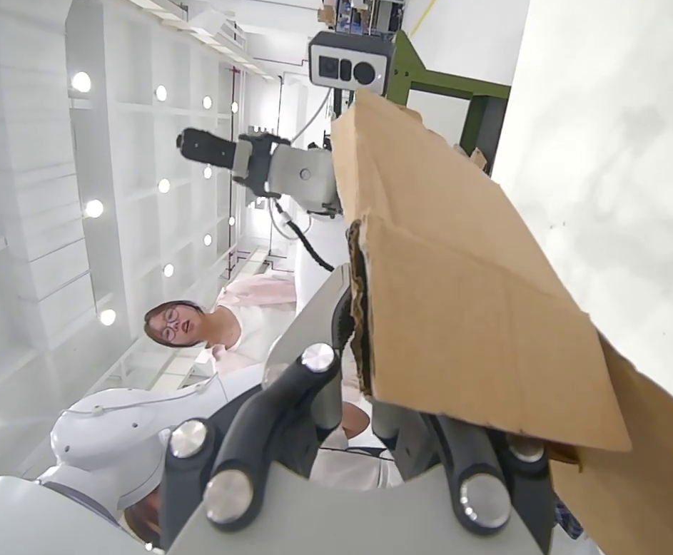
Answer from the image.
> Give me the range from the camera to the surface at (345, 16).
455.1 cm
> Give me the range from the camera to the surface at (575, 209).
34.0 cm
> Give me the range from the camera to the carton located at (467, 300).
7.6 cm
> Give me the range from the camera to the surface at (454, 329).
7.2 cm
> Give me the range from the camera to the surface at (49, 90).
370.8 cm
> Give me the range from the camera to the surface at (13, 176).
345.8 cm
